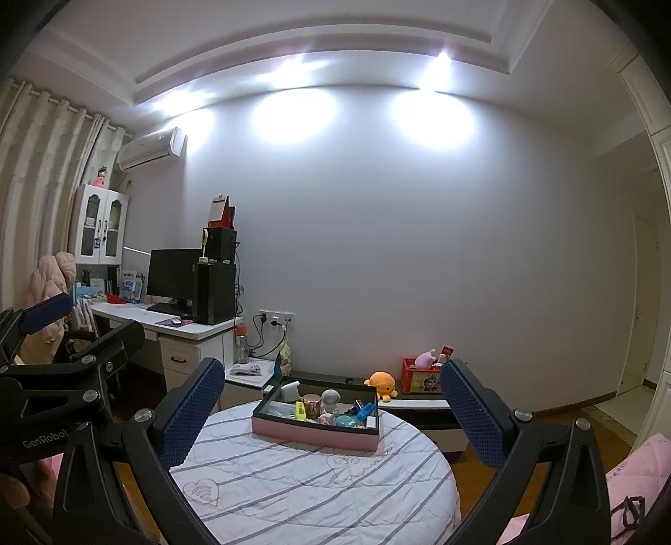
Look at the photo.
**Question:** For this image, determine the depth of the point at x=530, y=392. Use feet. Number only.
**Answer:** 4.7

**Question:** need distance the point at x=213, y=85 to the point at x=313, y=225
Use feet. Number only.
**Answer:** 5.0

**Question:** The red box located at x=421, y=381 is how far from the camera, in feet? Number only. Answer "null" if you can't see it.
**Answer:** 4.5

